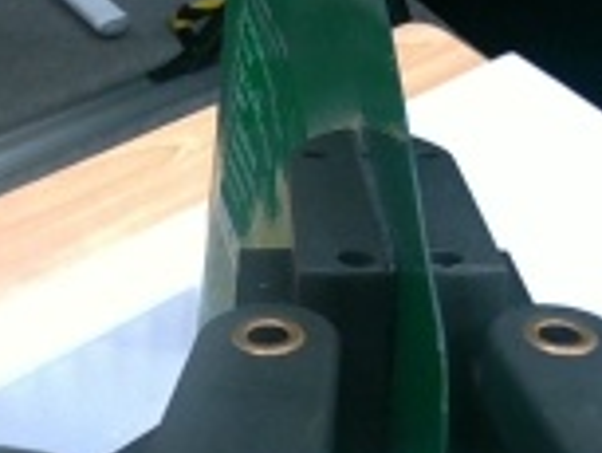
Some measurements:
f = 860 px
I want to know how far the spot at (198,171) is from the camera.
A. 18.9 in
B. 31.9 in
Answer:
A.
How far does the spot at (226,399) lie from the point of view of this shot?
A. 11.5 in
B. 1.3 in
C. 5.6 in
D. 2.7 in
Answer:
D.
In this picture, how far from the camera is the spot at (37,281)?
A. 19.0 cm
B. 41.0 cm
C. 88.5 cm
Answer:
B.
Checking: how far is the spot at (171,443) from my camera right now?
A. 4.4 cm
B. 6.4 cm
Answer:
B.
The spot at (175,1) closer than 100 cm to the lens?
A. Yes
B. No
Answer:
B.
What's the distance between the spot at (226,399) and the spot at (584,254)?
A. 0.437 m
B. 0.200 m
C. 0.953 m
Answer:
A.
